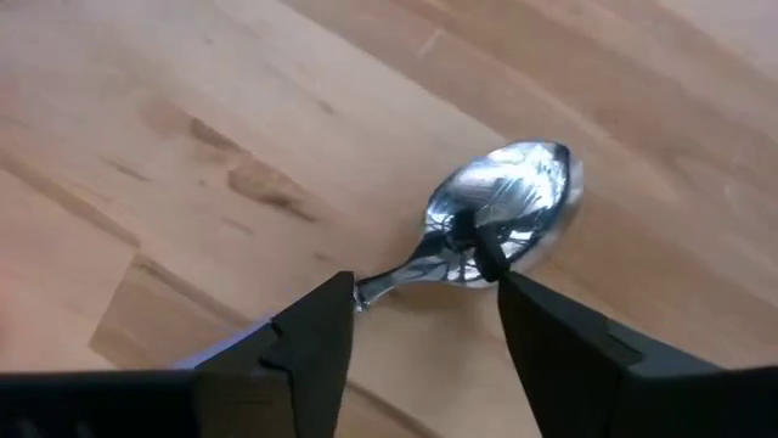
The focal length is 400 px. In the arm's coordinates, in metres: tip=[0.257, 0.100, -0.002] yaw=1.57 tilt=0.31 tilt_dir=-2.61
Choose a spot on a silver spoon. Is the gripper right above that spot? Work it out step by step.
Silver spoon: at (505, 213)
Where the gripper would land: (434, 286)
Error right in the image: about 0.019 m
Error up in the image: about 0.021 m
Image right, in the arm's axes = (cos(yaw), sin(yaw)) = (cos(1.57), sin(1.57)) = (0.001, 1.000)
Image up, in the arm's axes = (-sin(yaw), cos(yaw)) = (-1.000, 0.001)
Move = error right * image right + error up * image up = 0.019 * (0.001, 1.000) + 0.021 * (-1.000, 0.001) = (-0.021, 0.019) m
Goal = tip + move = (0.257, 0.100) + (-0.021, 0.019) = (0.236, 0.119) m
Distance to move = sqrt((-0.021)^2 + 0.019^2) = 0.028 m
Lined up (within 0.02 m)? 0.028 >= 0.02, so no
